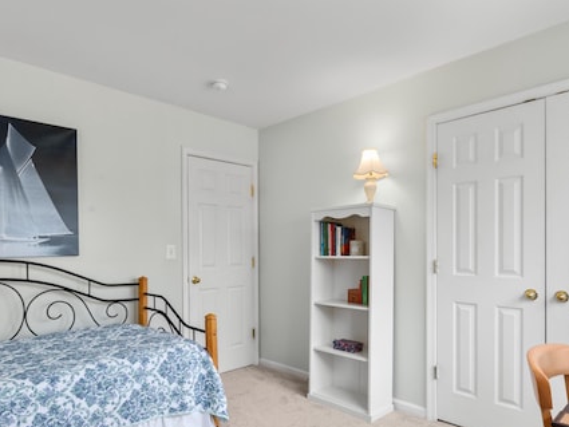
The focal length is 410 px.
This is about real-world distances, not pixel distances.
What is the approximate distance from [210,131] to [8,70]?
160 centimetres

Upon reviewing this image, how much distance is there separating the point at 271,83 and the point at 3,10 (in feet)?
5.45

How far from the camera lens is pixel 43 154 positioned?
2.63 m

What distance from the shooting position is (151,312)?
10.3 feet

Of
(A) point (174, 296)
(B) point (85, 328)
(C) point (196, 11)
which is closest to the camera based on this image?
(C) point (196, 11)

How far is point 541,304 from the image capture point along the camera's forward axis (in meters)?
2.37

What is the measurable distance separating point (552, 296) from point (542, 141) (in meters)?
0.87

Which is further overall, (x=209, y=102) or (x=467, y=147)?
(x=209, y=102)

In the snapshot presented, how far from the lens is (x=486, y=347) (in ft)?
8.37

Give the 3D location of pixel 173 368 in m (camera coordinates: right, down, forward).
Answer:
(-0.61, 0.86, 2.14)

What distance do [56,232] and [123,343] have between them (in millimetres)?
961

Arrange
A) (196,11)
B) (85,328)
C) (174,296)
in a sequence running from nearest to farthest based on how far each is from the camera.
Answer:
(196,11) → (85,328) → (174,296)

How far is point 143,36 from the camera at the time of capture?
2.35 meters

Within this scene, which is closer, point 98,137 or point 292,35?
point 292,35

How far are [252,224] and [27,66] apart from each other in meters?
2.21

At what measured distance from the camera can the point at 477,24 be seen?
2369mm

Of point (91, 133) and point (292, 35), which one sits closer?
point (292, 35)

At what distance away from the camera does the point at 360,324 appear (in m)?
3.15

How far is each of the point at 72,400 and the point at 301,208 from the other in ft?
7.83

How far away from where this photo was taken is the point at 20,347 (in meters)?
2.15

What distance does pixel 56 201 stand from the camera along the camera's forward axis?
2.67m

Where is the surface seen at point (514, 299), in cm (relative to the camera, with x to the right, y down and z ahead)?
(135, 51, 247)

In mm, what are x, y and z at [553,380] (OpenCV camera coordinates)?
(1484, 934, 2299)
